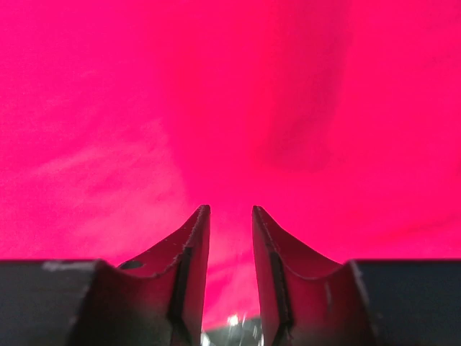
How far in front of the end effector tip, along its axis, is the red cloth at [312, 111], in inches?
~1.5 inches
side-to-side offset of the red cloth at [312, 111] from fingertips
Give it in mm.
Right 43 millimeters
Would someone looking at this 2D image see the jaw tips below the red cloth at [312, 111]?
Yes
